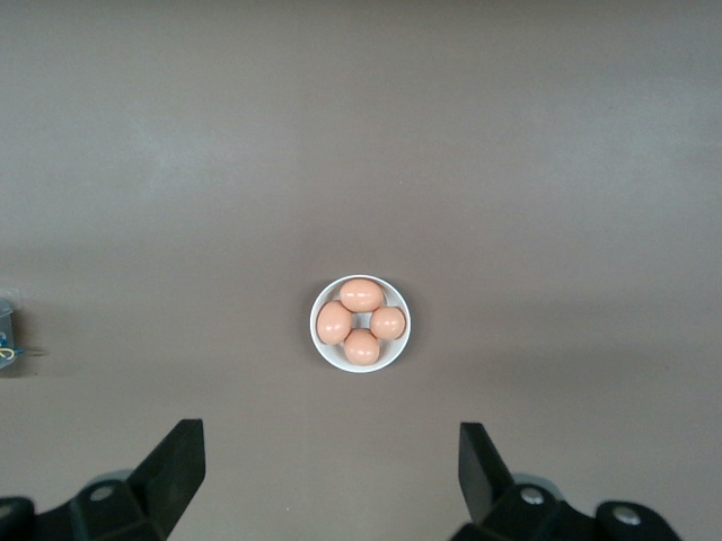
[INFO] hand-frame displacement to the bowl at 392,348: 4.9 cm right / 7.7 cm down / 36.4 cm forward
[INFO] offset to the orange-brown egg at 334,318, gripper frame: 2.0 cm left / 3.5 cm down / 35.0 cm forward
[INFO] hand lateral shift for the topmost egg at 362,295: 1.3 cm right
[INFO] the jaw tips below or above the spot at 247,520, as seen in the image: above
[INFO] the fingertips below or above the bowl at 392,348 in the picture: below
